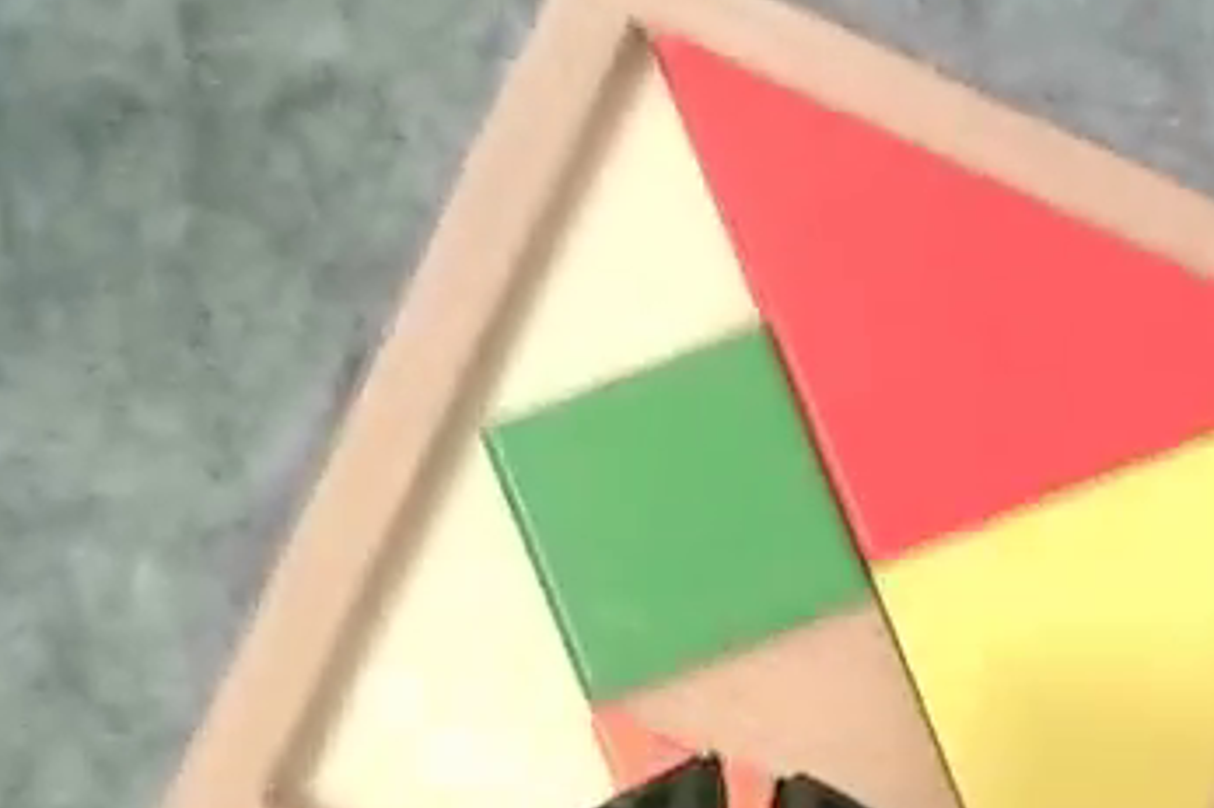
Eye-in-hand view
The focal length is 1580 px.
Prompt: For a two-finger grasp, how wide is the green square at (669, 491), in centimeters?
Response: 3.5 centimeters.

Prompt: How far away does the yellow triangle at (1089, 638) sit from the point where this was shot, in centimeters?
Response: 18.8 centimeters.

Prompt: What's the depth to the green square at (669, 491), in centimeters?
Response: 18.4 centimeters.

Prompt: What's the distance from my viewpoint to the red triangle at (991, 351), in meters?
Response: 0.189 meters.

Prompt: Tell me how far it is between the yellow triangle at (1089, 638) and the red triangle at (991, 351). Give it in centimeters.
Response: 3.6 centimeters.

